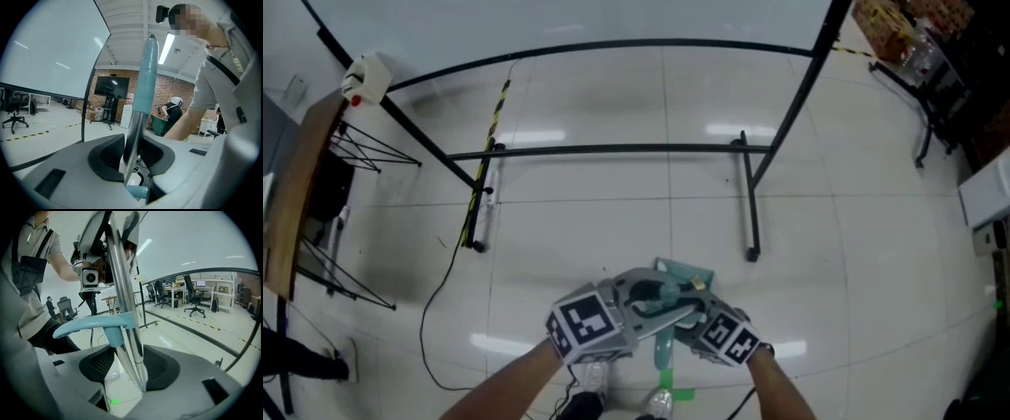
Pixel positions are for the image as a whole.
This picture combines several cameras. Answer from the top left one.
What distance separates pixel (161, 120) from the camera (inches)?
67 in
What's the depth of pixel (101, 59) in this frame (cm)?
246 cm
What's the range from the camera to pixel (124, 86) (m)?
1.84 m
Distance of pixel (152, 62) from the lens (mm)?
66 mm
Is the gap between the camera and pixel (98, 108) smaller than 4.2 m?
yes
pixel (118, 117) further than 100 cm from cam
yes
